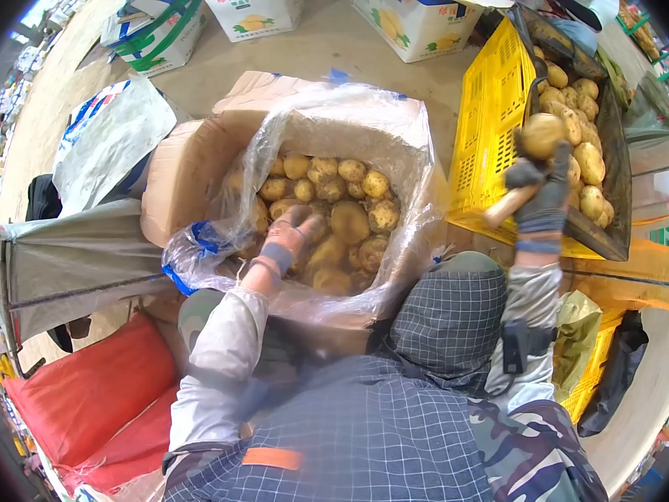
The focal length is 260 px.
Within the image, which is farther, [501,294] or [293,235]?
[293,235]

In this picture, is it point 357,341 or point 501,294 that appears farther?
point 357,341

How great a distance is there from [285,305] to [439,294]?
0.269 m

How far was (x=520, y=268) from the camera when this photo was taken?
265mm

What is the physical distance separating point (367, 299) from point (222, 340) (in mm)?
243

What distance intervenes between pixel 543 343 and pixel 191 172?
697 mm

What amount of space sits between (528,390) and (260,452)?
1.027ft

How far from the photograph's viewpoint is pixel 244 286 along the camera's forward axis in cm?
35.6

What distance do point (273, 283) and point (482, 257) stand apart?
0.314 m

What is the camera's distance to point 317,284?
0.573 m

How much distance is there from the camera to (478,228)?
0.724 m

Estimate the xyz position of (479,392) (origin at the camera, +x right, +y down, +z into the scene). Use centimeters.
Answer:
(23.3, 22.8, 32.1)

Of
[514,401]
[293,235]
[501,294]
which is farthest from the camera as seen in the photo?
[293,235]

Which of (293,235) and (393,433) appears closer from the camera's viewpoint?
(393,433)

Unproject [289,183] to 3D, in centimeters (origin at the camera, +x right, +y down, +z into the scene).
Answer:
(-11.9, -17.7, 65.7)

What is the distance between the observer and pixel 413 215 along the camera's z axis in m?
0.418

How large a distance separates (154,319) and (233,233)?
0.627 m

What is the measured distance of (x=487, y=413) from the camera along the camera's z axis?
0.643ft

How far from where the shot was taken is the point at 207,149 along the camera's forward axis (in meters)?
0.500

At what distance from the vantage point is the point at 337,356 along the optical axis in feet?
1.584

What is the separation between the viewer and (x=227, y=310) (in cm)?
34.1

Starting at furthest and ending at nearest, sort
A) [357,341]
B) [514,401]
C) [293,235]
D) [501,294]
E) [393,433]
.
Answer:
[357,341]
[293,235]
[501,294]
[514,401]
[393,433]

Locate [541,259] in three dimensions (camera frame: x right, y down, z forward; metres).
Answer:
(0.255, 0.010, 0.242)
